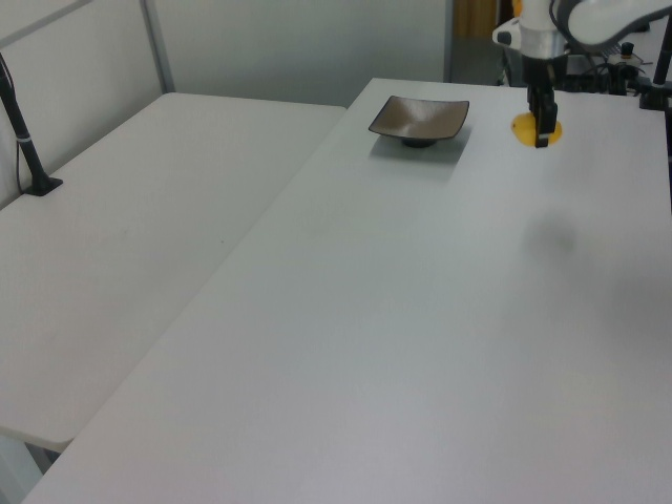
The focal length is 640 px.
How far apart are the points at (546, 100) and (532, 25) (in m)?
0.133
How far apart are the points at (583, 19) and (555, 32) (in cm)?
12.5
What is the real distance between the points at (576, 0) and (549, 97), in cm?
22.4
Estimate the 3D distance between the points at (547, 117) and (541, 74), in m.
0.073
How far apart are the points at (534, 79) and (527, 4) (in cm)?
12.8
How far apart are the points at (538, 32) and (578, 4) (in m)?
0.131
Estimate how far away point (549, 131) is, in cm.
111.5
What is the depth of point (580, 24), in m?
0.893
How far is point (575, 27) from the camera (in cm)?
90.0
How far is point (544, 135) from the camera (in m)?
1.143
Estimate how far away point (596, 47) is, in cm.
91.6
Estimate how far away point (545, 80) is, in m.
1.073
